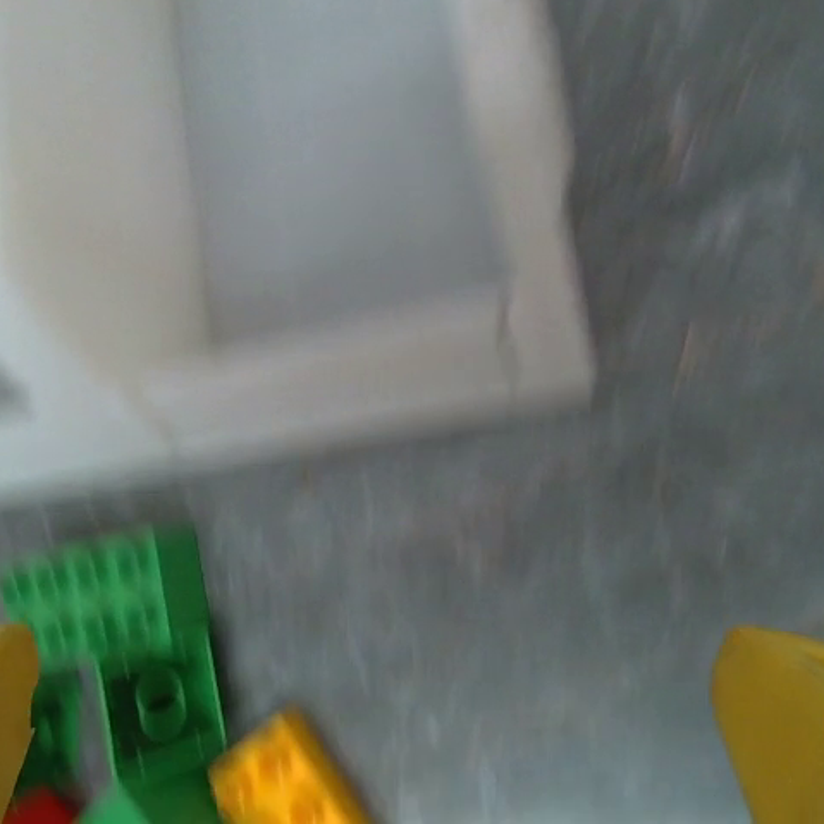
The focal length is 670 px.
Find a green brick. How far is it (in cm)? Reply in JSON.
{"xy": [105, 599], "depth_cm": 19.9}
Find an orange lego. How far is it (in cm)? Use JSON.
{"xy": [277, 780], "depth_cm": 18.5}
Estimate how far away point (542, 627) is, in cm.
17.1
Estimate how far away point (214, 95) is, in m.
0.216
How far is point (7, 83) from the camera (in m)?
0.150
